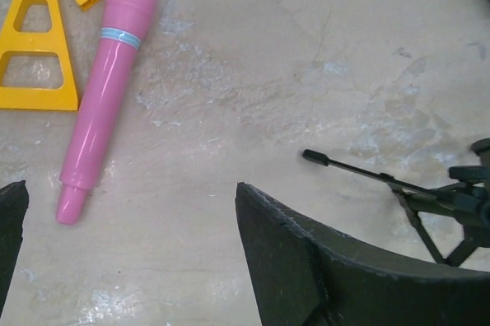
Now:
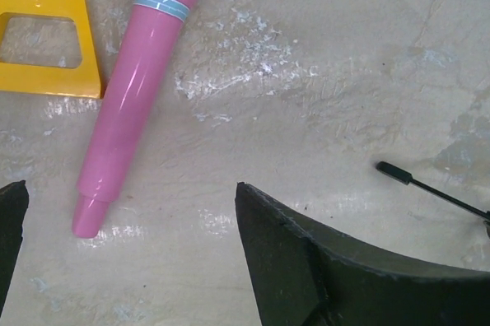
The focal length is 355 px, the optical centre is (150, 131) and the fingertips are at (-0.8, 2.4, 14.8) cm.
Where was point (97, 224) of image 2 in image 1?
[76, 211]
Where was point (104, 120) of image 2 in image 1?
[80, 124]
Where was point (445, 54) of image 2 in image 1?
[340, 65]
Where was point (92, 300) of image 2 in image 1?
[74, 288]
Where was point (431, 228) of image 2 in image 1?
[358, 206]
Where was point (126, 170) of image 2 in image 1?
[100, 168]
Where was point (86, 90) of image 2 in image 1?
[67, 105]
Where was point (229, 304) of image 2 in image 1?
[194, 286]
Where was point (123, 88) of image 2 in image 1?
[94, 100]
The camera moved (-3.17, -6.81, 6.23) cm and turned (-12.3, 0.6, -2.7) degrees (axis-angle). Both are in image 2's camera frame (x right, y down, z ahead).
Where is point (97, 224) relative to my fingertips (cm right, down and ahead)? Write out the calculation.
Same point in image 1: (76, 211)
Lens distortion: small
Corrected for the turn = (76, 211) rotated by (12.3, -0.6, 2.7) degrees = (72, 130)
Disparity in y = 130 - 224 = -94 px
Pixels from centre = 130 - 131 = -1 px
Depth = (focal length * move down - pixels from centre * move ahead) / disparity = (355 * (-6.81) - (-1) * 6.23) / (-94) = (-2417.55 - (-6.23)) / (-94) = -2411.32 / (-94) = 25.7 cm
Right of the camera = (x - centre x) * depth / focal length = (97 - 150) * 25.7 / 355 = -3.8 cm
Down from the camera = (y - centre y) * depth / focal length = (224 - 131) * 25.7 / 355 = 6.7 cm
From the fingertips = (right, down, depth) - fingertips = (-3.8, 6.7, 25.7) - (-0.8, 2.4, 14.8) = (-3.0, 4.3, 10.9) cm
Between the fingers? no
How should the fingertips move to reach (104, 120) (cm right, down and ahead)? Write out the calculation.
Same point in image 1: (80, 124)
Lens distortion: small
Corrected for the turn = (80, 124) rotated by (12.3, -0.6, 2.7) degrees = (76, 43)
Disparity in y = 43 - 120 = -77 px
Pixels from centre = 43 - 131 = -88 px
Depth = (focal length * move down - pixels from centre * move ahead) / disparity = (355 * (-6.81) - (-88) * 6.23) / (-77) = (-2417.55 - (-548.24)) / (-77) = -1869.31 / (-77) = 24.3 cm
Right of the camera = (x - centre x) * depth / focal length = (104 - 150) * 24.3 / 355 = -3.1 cm
Down from the camera = (y - centre y) * depth / focal length = (120 - 131) * 24.3 / 355 = -0.8 cm
From the fingertips = (right, down, depth) - fingertips = (-3.1, -0.8, 24.3) - (-0.8, 2.4, 14.8) = (-2.3, -3.2, 9.5) cm
Between the fingers? no
